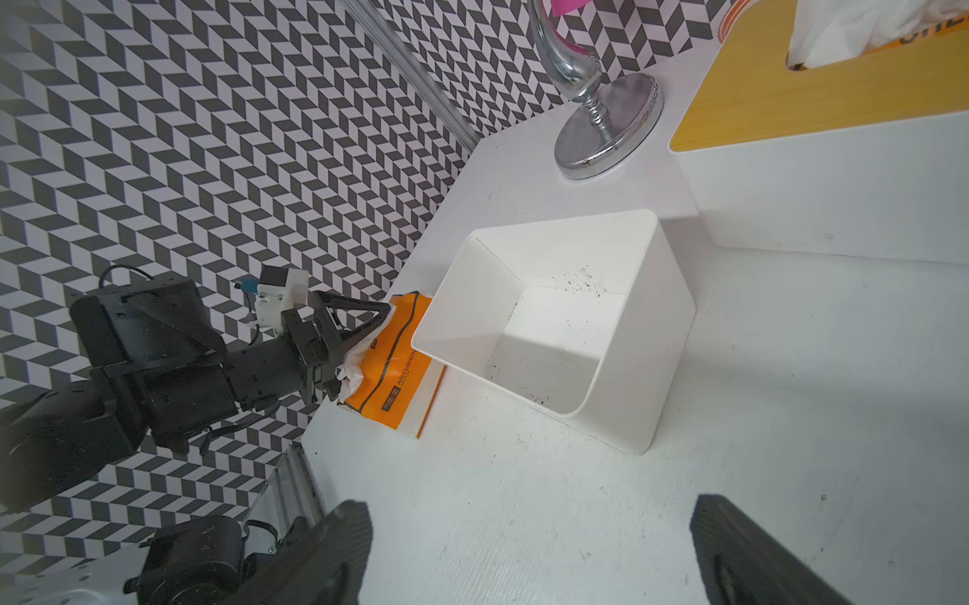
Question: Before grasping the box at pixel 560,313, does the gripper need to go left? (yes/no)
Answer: No

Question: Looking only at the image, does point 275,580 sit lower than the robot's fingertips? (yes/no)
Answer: Yes.

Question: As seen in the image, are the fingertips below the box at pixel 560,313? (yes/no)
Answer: Yes.

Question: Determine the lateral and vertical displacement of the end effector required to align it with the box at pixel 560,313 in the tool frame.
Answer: To line the gripper up with the box at pixel 560,313 in its own frame, it should move 5.3 centimetres to the right and 6.5 centimetres down.

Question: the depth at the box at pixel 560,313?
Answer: The z-distance from the camera to the box at pixel 560,313 is 34.4 centimetres.

